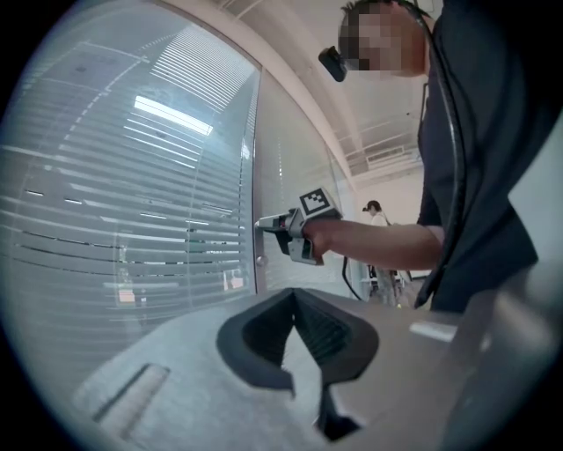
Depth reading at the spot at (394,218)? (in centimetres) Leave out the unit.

253.4

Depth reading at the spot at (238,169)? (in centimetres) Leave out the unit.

36.7

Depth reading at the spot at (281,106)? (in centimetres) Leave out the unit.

68.0

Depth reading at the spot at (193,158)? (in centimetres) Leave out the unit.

26.7

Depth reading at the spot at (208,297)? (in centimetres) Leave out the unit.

24.0

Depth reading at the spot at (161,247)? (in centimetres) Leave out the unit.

19.6

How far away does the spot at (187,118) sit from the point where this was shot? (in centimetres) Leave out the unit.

25.3

